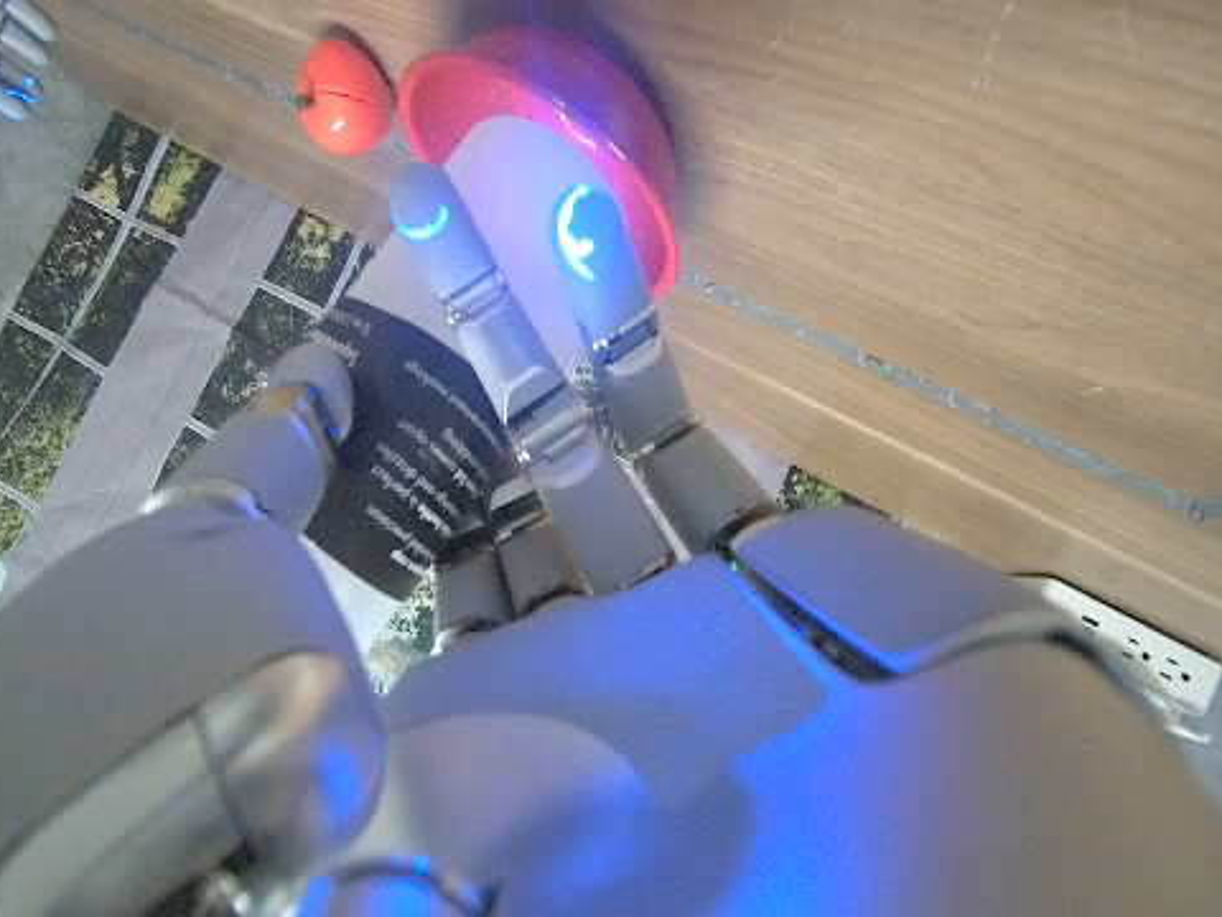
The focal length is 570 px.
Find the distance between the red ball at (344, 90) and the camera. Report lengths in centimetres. Seen from the camera, the red ball at (344, 90) lies at a depth of 34.1 centimetres.
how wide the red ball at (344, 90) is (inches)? Width-wise, the red ball at (344, 90) comes in at 2.3 inches.
